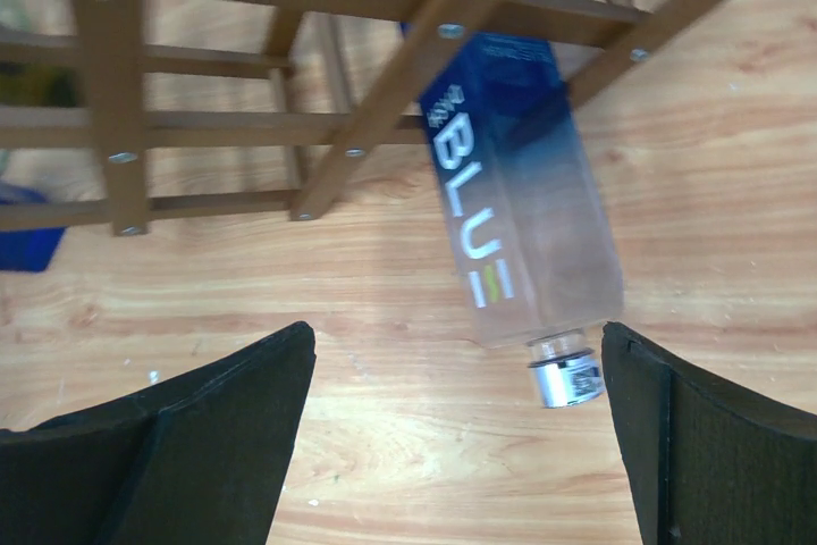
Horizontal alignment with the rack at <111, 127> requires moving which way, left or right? left
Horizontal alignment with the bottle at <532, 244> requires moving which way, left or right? right
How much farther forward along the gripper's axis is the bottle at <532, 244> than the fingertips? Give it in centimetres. 7.0cm
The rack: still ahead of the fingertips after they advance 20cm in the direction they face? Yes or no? no
